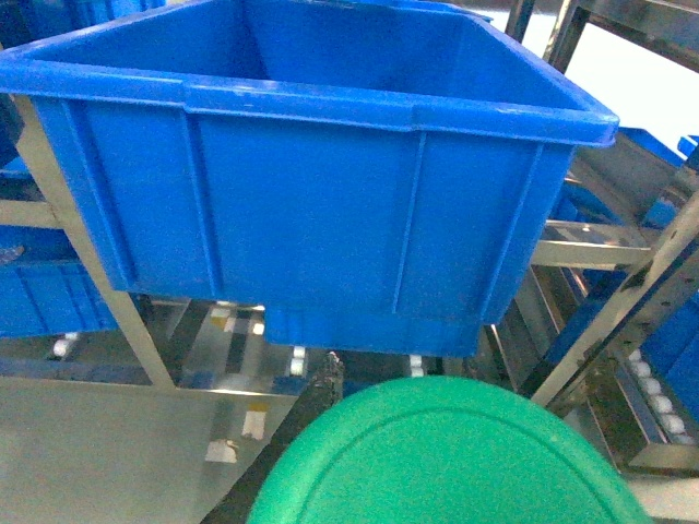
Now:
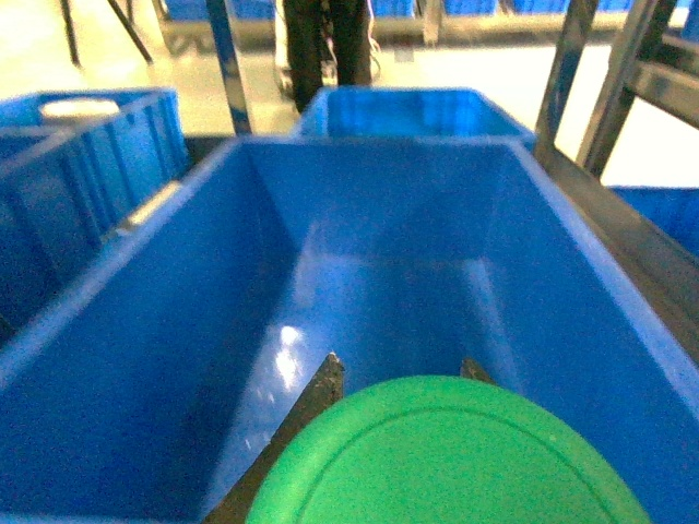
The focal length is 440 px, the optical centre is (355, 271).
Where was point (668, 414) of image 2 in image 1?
[545, 100]
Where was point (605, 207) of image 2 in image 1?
hidden
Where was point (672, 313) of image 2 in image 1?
[589, 176]
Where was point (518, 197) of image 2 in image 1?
[471, 51]
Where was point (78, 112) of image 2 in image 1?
out of view
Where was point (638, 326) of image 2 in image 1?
[537, 67]
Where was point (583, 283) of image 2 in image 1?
[508, 69]
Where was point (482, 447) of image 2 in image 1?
on the gripper
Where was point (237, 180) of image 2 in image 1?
[231, 23]
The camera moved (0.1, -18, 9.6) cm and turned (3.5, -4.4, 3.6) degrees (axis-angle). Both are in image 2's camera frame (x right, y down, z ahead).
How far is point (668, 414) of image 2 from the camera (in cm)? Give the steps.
Same point in image 1: (545, 100)
Lens distortion: small
With the camera's turn undone = (545, 100) rotated by (-3.5, 4.4, -3.6) degrees = (571, 112)
Shift in y = 112 - 414 = -302 px
Pixels from centre = 112 - 271 = -159 px
Depth = (focal length * move down - pixels from centre * move ahead) / shift = (440 * (-18) - (-159) * 9.6) / (-302) = (-7920 - (-1526.4)) / (-302) = -6393.6 / (-302) = 21.2 cm
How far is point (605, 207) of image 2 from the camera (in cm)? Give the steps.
Same point in image 1: hidden, so can't triangulate
Estimated depth ~ 71.8 cm
